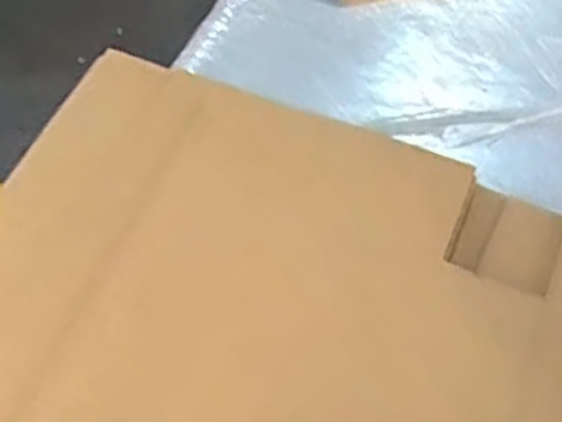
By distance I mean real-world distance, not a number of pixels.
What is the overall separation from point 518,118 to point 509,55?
0.07 meters

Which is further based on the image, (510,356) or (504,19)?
(504,19)

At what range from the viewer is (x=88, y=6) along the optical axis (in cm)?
174.3

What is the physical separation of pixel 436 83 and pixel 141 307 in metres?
0.38

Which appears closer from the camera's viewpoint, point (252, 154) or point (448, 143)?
point (252, 154)

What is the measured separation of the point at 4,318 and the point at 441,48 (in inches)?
18.67

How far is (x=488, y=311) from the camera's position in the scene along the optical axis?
54.4 centimetres

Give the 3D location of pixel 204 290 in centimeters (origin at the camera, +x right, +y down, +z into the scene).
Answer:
(-4.9, 5.1, 55.0)

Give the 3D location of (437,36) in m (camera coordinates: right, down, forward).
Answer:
(0.152, -0.168, 0.822)

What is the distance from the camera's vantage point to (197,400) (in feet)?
1.70

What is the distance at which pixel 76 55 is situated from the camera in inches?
68.65

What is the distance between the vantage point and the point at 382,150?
580mm

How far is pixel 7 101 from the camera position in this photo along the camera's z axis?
1.78 meters

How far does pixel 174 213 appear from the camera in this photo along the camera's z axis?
57.2 centimetres

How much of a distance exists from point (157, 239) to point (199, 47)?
35.3 centimetres

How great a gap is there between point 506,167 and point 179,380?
1.226 feet

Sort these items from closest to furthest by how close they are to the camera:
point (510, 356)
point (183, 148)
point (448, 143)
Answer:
1. point (510, 356)
2. point (183, 148)
3. point (448, 143)

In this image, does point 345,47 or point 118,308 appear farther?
point 345,47

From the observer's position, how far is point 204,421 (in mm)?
511

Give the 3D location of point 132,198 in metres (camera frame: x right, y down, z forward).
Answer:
(-0.101, -0.008, 0.585)

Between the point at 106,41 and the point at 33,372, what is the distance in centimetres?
128.5

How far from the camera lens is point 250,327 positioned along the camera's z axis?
1.774 feet

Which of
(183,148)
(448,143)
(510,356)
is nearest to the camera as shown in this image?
(510,356)
